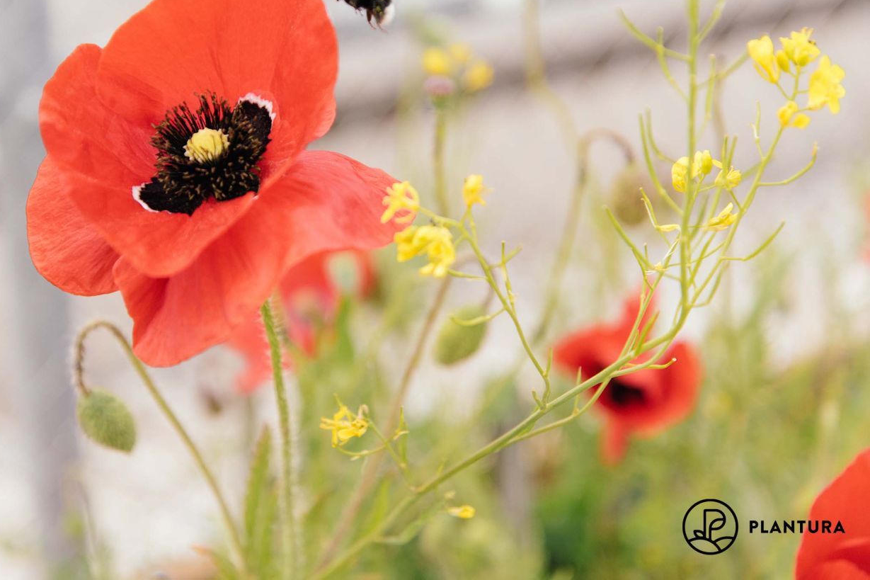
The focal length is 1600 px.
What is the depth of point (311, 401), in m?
0.53
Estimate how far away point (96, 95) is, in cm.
35.9
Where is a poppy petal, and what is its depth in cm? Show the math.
Location: (255, 256)
Edge pixels: (134, 340), (380, 171)
Span in the image = √((380 - 134)² + (340 - 171)²) = 298 px
Actual span ≈ 6.3 cm
Depth = focal length · actual span / span in the image = 1600 · 6.3 / 298 = 33.8 cm
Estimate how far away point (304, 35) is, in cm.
35.0
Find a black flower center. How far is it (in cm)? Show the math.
Location: (207, 154)
Edge pixels: (141, 205), (270, 104)
Span in the image = √((270 - 141)² + (205 - 104)²) = 164 px
Actual span ≈ 3.9 cm
Depth = focal length · actual span / span in the image = 1600 · 3.9 / 164 = 38.0 cm
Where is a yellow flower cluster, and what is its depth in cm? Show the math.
Location: (793, 65)
Edge pixels: (764, 34), (834, 112)
Span in the image = √((834 - 764)² + (112 - 34)²) = 105 px
Actual span ≈ 2.1 cm
Depth = focal length · actual span / span in the image = 1600 · 2.1 / 105 = 32.0 cm
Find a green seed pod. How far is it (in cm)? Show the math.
Location: (461, 335)
Edge pixels: (441, 362), (481, 306)
Span in the image = √((481 - 441)² + (362 - 306)²) = 69 px
Actual span ≈ 1.9 cm
Depth = focal length · actual span / span in the image = 1600 · 1.9 / 69 = 44.1 cm
